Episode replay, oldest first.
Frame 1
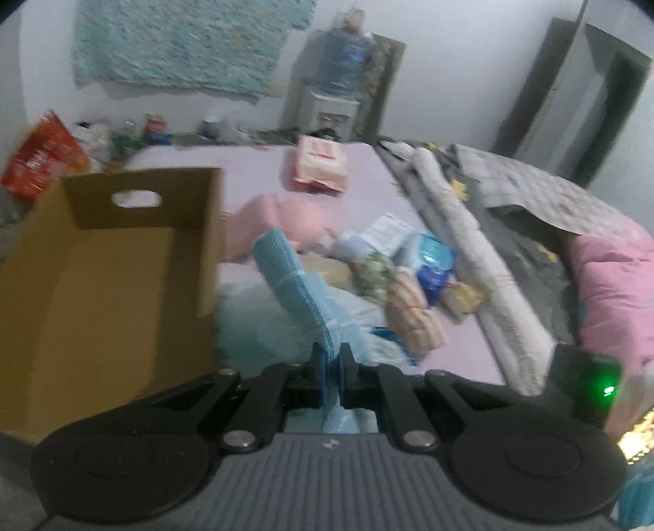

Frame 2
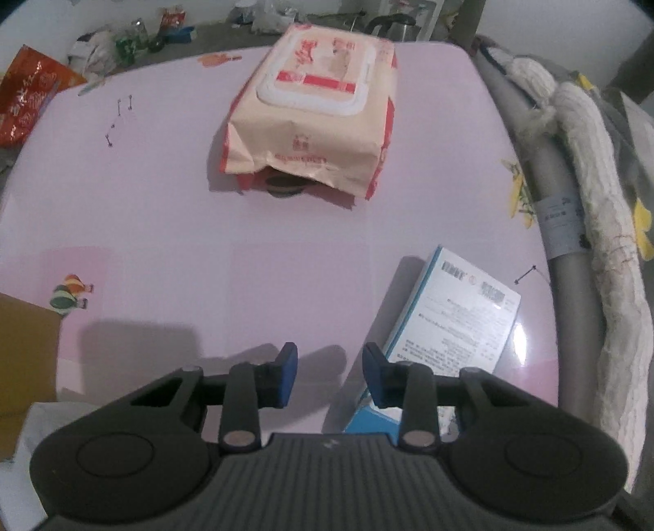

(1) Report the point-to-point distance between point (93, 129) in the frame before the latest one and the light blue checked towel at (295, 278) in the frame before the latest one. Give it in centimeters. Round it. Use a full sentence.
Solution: Point (93, 129) in the frame before the latest one and the light blue checked towel at (295, 278) in the frame before the latest one sit about 178 cm from each other.
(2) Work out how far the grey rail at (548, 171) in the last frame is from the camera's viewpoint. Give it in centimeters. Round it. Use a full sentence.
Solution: The range from the camera to the grey rail at (548, 171) in the last frame is 22 cm.
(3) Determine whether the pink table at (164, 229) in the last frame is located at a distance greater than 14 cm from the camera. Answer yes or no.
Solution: Yes.
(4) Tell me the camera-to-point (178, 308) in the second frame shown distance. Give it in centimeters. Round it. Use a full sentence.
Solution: Along the camera's viewing axis, point (178, 308) in the second frame shown is 18 cm out.
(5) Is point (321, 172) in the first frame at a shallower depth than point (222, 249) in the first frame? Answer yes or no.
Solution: No.
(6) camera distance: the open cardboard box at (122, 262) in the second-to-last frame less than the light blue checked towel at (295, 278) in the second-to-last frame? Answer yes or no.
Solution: No.
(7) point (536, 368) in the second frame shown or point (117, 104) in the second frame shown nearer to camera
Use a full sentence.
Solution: In the depth comparison of point (536, 368) in the second frame shown and point (117, 104) in the second frame shown, the closer one is point (536, 368) in the second frame shown.
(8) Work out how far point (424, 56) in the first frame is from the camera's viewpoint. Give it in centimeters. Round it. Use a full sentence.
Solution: The estimated depth of point (424, 56) in the first frame from the camera is 141 cm.
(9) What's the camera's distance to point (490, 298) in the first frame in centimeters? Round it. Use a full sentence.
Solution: Looking through the camera, point (490, 298) in the first frame is about 46 cm away.
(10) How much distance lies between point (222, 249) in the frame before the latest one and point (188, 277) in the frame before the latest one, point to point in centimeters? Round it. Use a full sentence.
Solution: Measured point to point, point (222, 249) in the frame before the latest one and point (188, 277) in the frame before the latest one are 6 cm apart.
